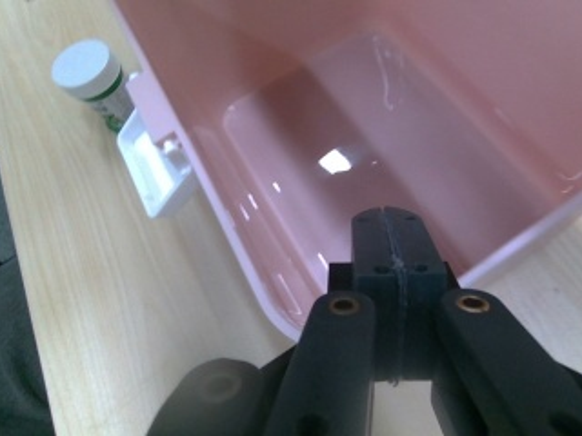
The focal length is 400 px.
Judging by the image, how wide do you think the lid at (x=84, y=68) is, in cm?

3.8

